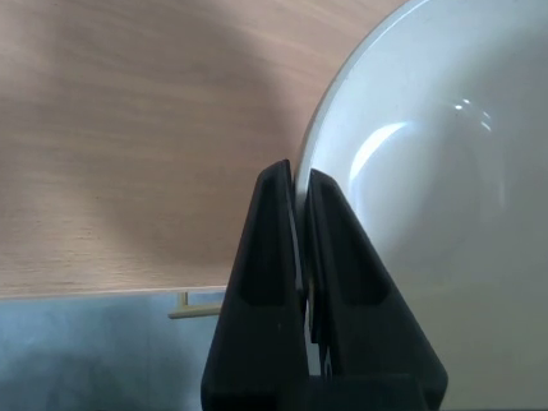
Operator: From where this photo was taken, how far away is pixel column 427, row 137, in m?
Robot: 0.158
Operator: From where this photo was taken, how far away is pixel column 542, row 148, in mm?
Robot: 156
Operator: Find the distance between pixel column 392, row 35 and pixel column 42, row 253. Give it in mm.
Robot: 125
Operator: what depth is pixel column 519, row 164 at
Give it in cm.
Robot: 16.0
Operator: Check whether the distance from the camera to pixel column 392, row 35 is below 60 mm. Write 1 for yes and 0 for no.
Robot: 0
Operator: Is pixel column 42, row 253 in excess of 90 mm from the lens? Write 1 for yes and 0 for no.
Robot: 1
